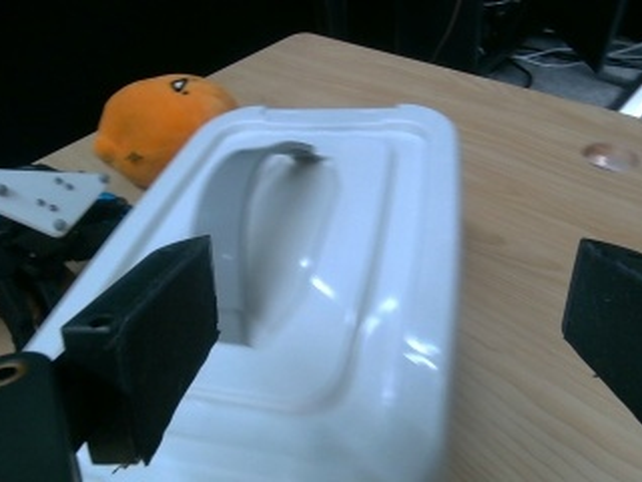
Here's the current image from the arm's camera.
<question>Tell me the distance between the box at (344, 250) and the surface at (418, 358). Round it.</question>
<answer>0.06 metres.</answer>
<question>Is the surface at (532, 354) in excess of 0.21 metres from the lens? Yes or no?</question>
<answer>Yes.</answer>
<question>How far away does the box at (344, 250) sit from the point where this was shot? Round it.</question>
<answer>0.20 metres.</answer>
<question>distance camera the surface at (418, 358)
Round it.</question>
<answer>0.15 metres.</answer>
<question>Tell me the distance between the camera and the surface at (181, 348). Round it.</question>
<answer>0.08 metres.</answer>
<question>As seen in the photo, which lies farther from the camera: the surface at (91, 268) or the surface at (492, 165)?</question>
<answer>The surface at (492, 165).</answer>
<question>Depth of the surface at (494, 460) from the viewer? Round it.</question>
<answer>0.24 metres.</answer>
<question>What distance separates the surface at (326, 272) from the camera? Round it.</question>
<answer>0.19 metres.</answer>
